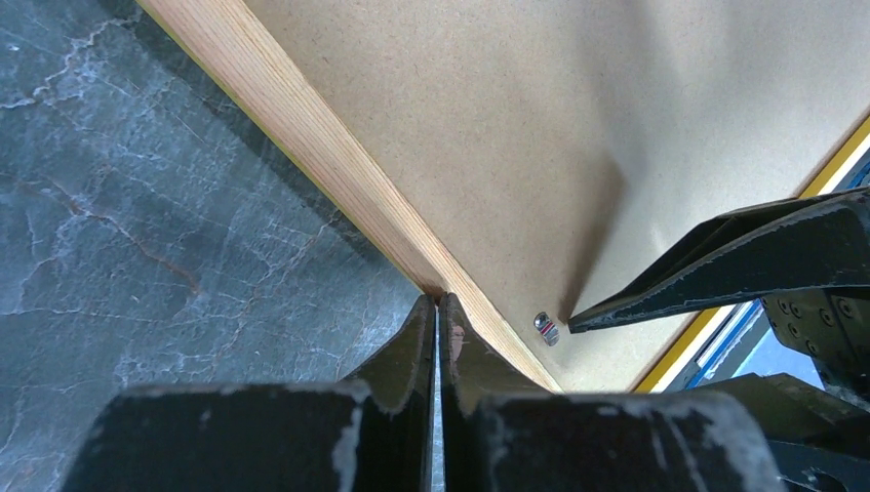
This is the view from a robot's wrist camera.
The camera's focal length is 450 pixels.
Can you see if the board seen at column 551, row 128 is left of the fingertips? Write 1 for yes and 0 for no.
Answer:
0
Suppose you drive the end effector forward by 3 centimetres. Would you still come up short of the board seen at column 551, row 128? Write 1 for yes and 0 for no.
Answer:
1
